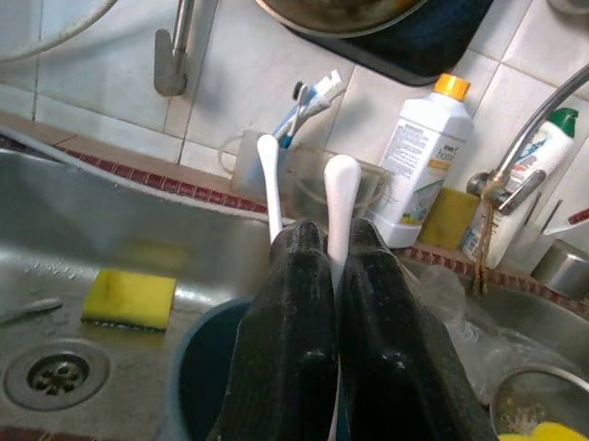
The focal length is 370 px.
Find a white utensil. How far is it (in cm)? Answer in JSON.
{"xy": [267, 142], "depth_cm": 12.9}
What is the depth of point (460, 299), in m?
0.516
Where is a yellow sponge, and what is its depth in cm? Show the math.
Position in the image: (130, 299)
Edges: (89, 293), (170, 305)
Size in pixels = √((170 - 89)² + (305 - 293)²) = 82 px
Physical size ≈ 9.4 cm
Distance from the camera = focal length · physical size / size in pixels = 370 · 9.4 / 82 = 42.4 cm
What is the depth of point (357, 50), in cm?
46.9
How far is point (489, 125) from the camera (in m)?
0.551
